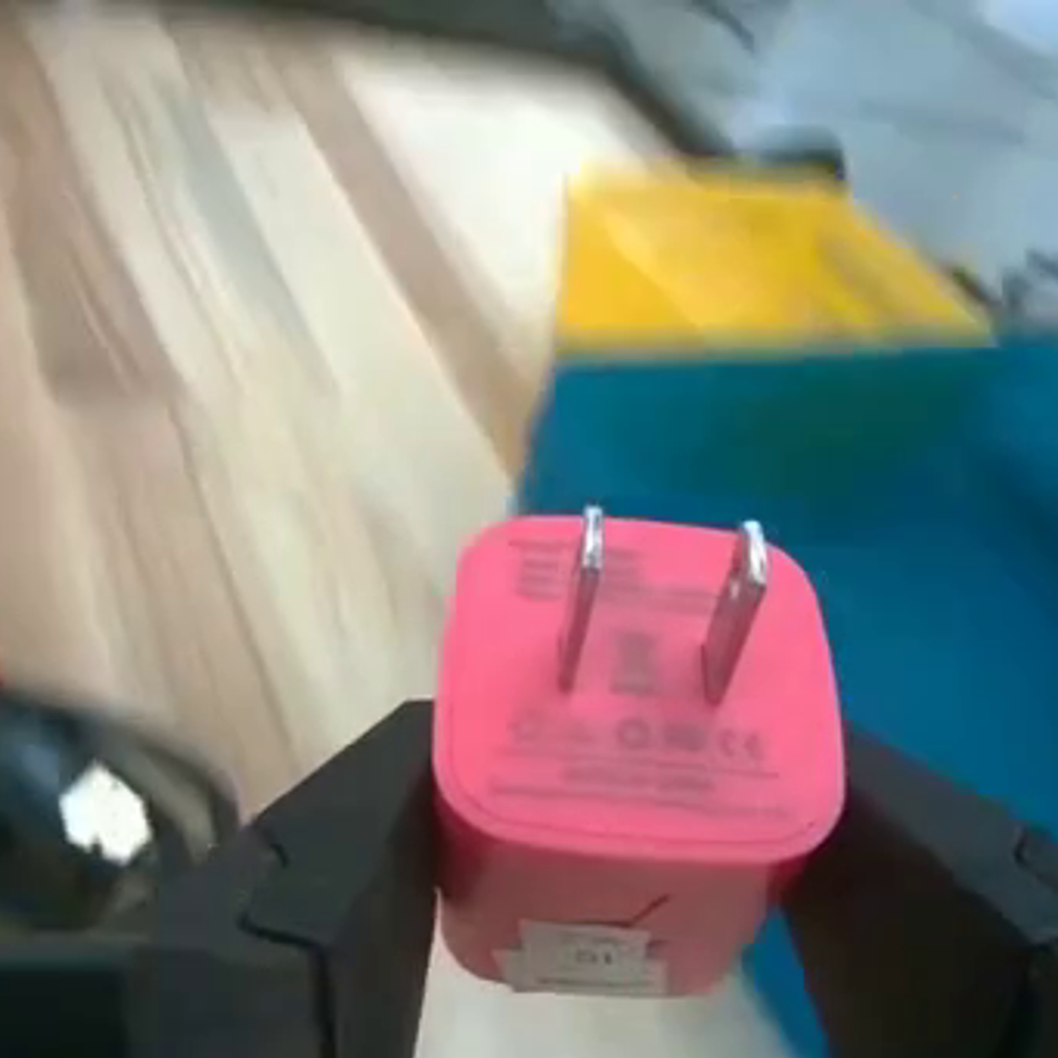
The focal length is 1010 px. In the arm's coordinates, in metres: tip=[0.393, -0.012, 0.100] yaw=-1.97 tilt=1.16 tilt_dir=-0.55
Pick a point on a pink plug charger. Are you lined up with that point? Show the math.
Pink plug charger: at (637, 777)
Where the gripper would land, going straight down: (607, 739)
Offset right in the image ≈ -0.006 m, after correcting for the viewing angle (in raw pixels, the point is right of the landing spot)
Offset up in the image ≈ -0.019 m
Image right, in the arm's axes = (cos(yaw), sin(yaw)) = (cos(-1.97), sin(-1.97)) = (-0.389, -0.921)
Image up, in the arm's axes = (-sin(yaw), cos(yaw)) = (0.921, -0.389)
Move = offset right × image right + offset up × image up = -0.006 × (-0.389, -0.921) + (-0.019) × (0.921, -0.389) = (-0.015, 0.013) m
New position = tip + move = (0.393, -0.012) + (-0.015, 0.013) = (0.378, 0.001) m
Length of the move = √((-0.015)² + 0.013²) = 0.01985 m
Lined up (within 0.02 m)? 0.01985 < 0.02, so yes
